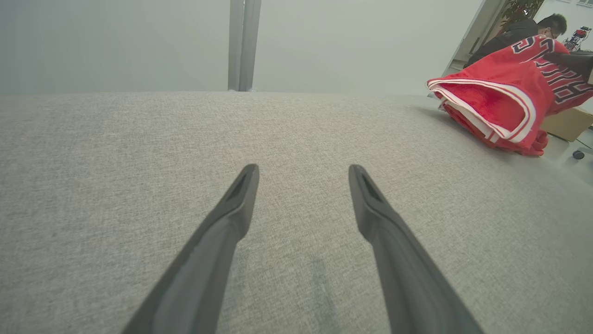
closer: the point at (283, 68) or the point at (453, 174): the point at (453, 174)
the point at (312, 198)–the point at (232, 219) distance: 10.6 centimetres
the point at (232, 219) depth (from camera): 7.7 centimetres
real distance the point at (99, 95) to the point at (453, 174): 41.9 centimetres
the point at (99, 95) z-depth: 25.0 centimetres
